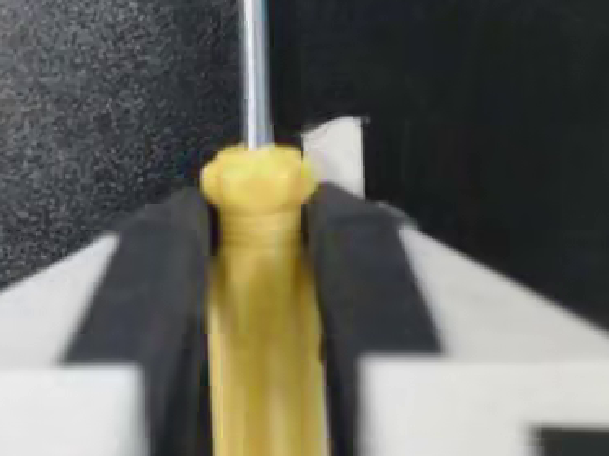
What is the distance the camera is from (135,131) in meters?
0.165

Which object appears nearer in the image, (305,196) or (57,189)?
(305,196)

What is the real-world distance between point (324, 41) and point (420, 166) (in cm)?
2.5

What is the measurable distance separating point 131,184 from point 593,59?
0.249 ft

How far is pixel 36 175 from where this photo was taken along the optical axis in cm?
16.6

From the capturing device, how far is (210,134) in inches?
6.55

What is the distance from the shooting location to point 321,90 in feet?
0.541

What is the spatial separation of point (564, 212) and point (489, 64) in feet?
0.088

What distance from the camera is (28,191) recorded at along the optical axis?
0.167 metres

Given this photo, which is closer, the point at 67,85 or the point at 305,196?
the point at 305,196

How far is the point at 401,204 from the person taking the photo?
168 mm

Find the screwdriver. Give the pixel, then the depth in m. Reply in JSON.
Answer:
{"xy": [264, 368], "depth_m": 0.127}

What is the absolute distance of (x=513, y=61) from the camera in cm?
16.5

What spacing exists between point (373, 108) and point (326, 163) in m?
0.012

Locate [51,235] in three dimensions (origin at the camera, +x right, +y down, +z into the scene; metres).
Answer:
(-0.041, 0.001, 0.168)

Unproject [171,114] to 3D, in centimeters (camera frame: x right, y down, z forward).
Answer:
(-2.1, -1.8, 16.5)

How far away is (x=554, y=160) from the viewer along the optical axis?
0.168m
